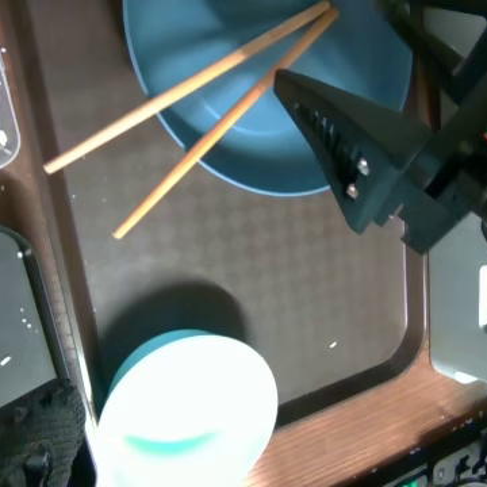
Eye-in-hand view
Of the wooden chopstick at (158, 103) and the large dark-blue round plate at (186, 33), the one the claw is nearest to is the wooden chopstick.
